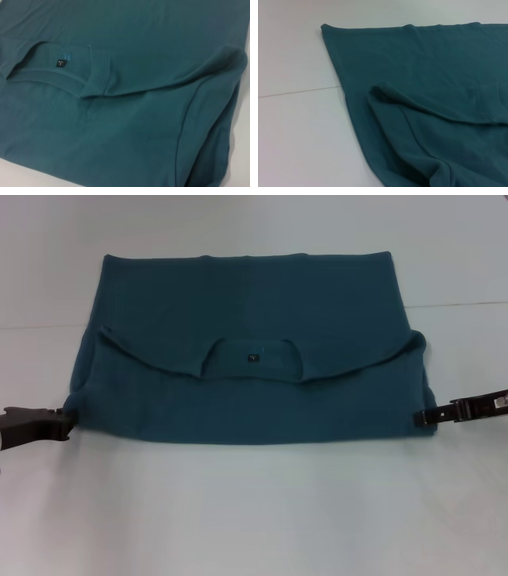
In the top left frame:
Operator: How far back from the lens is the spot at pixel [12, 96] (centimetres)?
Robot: The spot at pixel [12, 96] sits 37.4 cm from the camera.
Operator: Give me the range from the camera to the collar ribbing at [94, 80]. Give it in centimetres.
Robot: The camera is separated from the collar ribbing at [94, 80] by 33.8 cm.
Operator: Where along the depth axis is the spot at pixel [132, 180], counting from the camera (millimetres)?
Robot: The range from the camera to the spot at pixel [132, 180] is 245 mm.
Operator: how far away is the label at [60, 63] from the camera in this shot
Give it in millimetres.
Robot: The camera is separated from the label at [60, 63] by 381 mm.
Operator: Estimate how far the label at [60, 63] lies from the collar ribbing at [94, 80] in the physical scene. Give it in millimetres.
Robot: Straight-line distance, the collar ribbing at [94, 80] to the label at [60, 63]: 79 mm.
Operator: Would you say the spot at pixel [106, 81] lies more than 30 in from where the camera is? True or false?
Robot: False.
